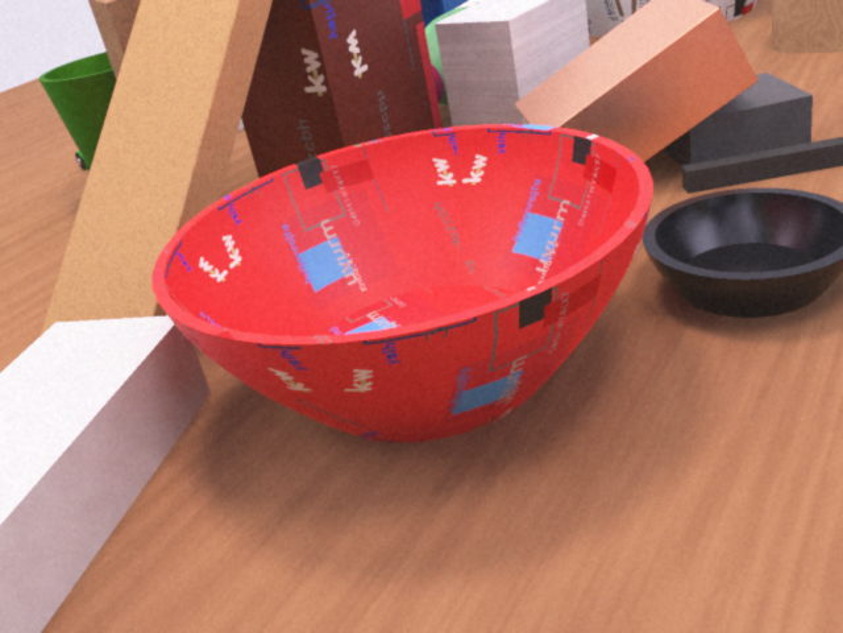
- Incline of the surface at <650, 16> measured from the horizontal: 26 deg
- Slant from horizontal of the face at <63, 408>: 0 deg
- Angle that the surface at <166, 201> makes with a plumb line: 46 deg
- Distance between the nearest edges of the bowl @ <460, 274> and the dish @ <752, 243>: 2 cm
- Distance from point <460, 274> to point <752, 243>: 11 cm
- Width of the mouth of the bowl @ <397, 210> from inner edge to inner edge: 15 cm
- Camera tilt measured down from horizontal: 29 deg
